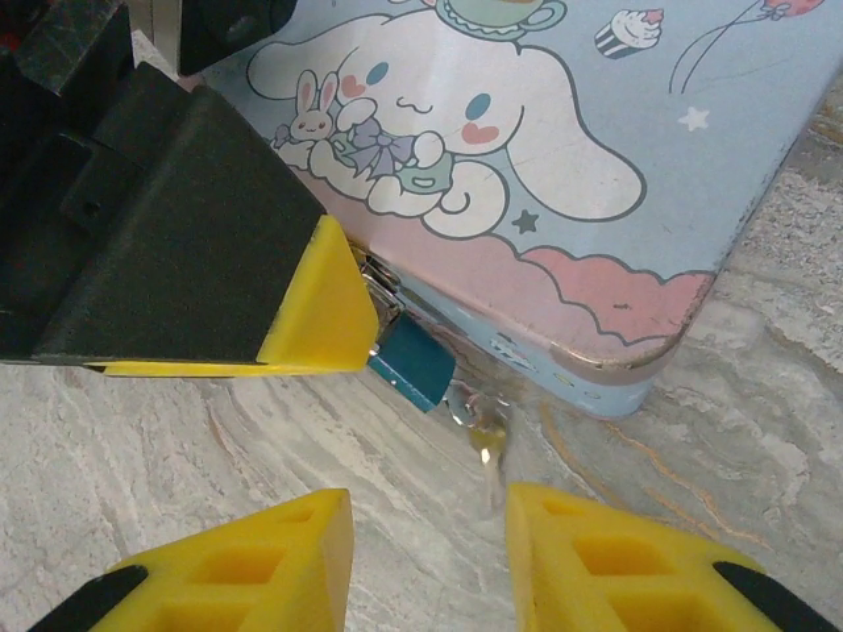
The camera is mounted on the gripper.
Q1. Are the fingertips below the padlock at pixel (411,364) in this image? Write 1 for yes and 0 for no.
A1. 1.

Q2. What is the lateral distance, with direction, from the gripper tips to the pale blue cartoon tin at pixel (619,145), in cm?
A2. Just about 4.1 cm to the right.

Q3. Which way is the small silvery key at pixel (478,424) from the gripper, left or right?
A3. Easy: right.

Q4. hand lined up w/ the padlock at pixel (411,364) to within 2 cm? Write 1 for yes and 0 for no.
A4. 1

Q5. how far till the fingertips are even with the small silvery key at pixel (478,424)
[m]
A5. That'd be 0.073 m.

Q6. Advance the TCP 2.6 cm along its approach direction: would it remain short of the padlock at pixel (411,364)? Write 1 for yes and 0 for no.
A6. 1

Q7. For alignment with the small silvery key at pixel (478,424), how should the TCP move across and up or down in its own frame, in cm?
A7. It's 1.7 cm to the right and 3.8 cm down.

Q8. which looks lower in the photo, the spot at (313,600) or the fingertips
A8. The spot at (313,600) is lower in the photo.

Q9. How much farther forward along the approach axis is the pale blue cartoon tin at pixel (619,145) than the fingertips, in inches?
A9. Estimated 1.8 in.

